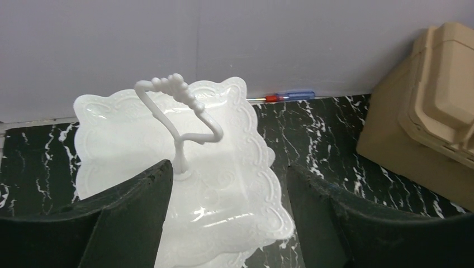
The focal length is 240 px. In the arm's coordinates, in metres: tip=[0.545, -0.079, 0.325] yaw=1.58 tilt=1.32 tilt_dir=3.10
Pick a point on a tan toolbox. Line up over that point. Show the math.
Tan toolbox: at (417, 138)
Spot straight below the gripper: (201, 219)
Gap right in the picture ≈ 0.316 m
Gap up in the picture ≈ 0.105 m
Picture right, in the arm's axes = (cos(yaw), sin(yaw)) = (cos(1.58), sin(1.58)) = (-0.009, 1.000)
Picture up, in the arm's axes = (-sin(yaw), cos(yaw)) = (-1.000, -0.009)
Move = gap right × picture right + gap up × picture up = 0.316 × (-0.009, 1.000) + 0.105 × (-1.000, -0.009) = (-0.108, 0.315) m
Goal = tip + move = (0.545, -0.079) + (-0.108, 0.315) = (0.437, 0.236) m
Length of the move = √((-0.108)² + 0.315²) = 0.333 m
Lined up before moving (within 0.02 m)? 0.333 ≥ 0.02, so no
